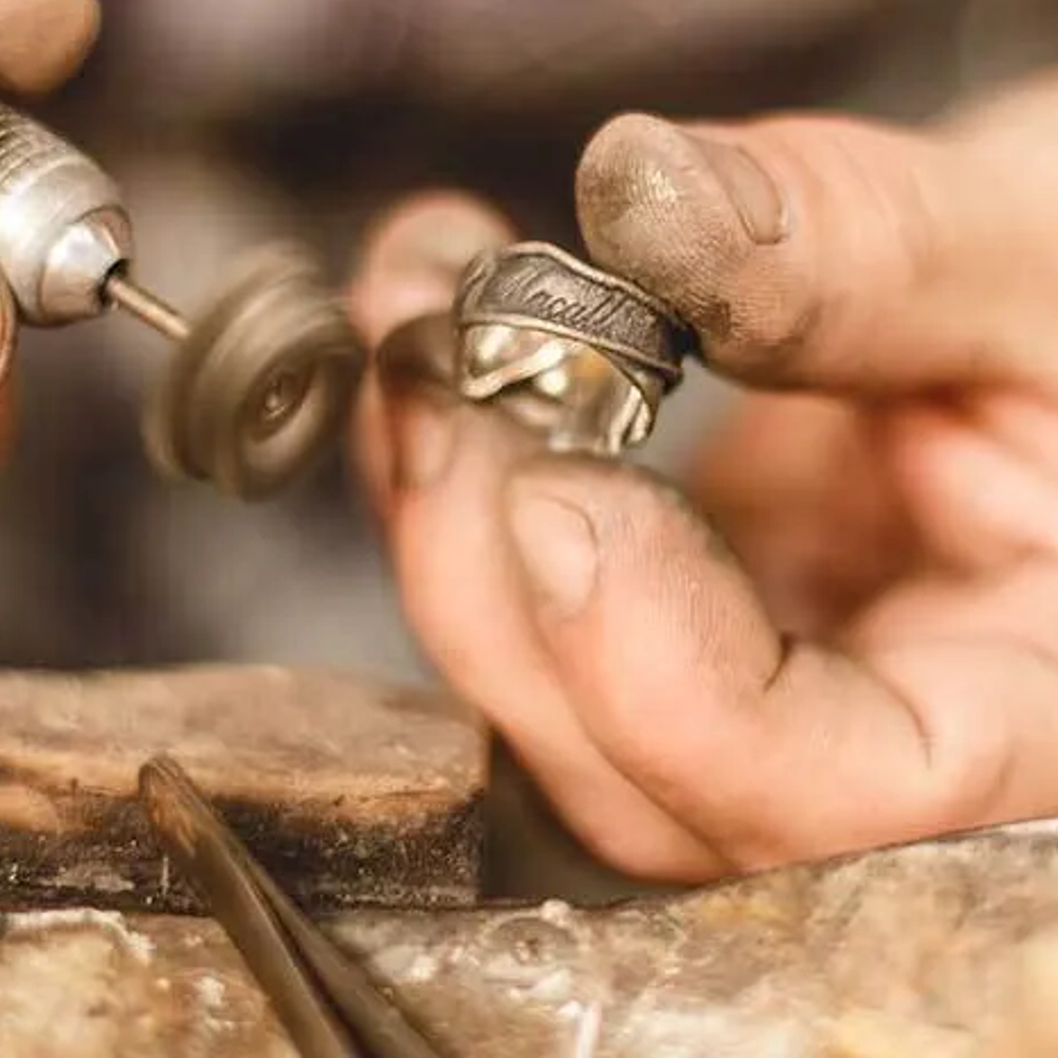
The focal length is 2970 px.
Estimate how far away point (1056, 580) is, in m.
0.294
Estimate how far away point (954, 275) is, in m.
0.284
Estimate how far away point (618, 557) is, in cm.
25.4
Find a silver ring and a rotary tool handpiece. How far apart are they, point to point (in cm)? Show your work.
Silver ring: pixel (568, 348), depth: about 25.6 cm
Rotary tool handpiece: pixel (221, 357), depth: about 27.5 cm
Offset in the image plane: about 3.2 cm
Depth offset = 27.5 - 25.6 = 1.9 cm
Total distance = sqrt(offset in the image plane^2 + depth offset^2) = sqrt(3.2^2 + 1.9^2) = 3.7 cm
